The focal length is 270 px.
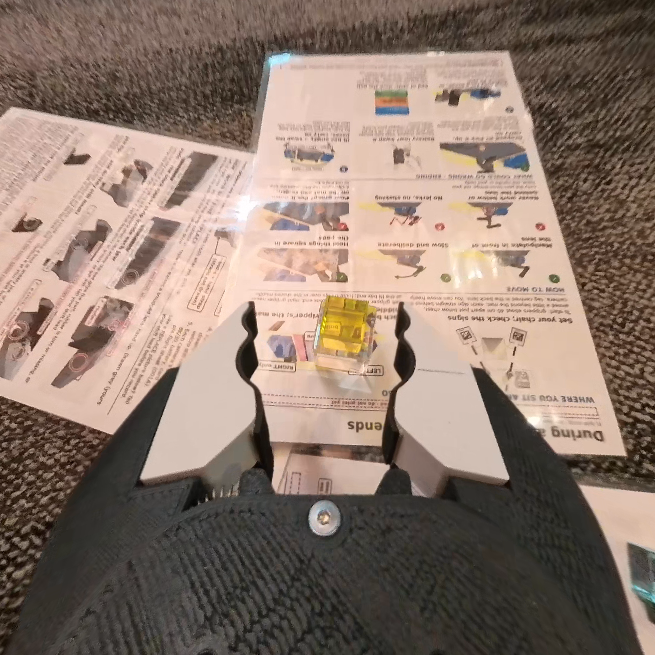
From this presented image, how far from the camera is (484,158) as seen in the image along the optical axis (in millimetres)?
273

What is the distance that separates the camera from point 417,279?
232 mm

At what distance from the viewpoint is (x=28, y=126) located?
1.013 feet

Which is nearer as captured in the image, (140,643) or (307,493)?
(140,643)

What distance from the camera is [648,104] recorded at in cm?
29.0

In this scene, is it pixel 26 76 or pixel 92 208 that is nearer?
pixel 92 208

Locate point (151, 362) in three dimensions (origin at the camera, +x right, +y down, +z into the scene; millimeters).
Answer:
(-138, 27, 215)

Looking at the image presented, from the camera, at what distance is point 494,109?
0.295m

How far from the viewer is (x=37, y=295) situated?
23.7 cm

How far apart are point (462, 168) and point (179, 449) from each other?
32.4 cm

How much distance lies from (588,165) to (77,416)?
19.48 inches

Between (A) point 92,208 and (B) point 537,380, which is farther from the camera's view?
(A) point 92,208

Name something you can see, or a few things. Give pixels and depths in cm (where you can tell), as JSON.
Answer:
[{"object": "yellow see-through cube", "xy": [345, 331]}, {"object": "laminated printed sheet", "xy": [425, 212], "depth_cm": 25.4}]

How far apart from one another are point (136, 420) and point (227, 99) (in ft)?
1.246

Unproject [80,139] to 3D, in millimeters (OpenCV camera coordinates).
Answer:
(-268, -204, 298)

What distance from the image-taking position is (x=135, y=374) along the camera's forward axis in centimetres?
21.2

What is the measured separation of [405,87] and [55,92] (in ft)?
1.357

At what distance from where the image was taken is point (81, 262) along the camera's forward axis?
24.8cm
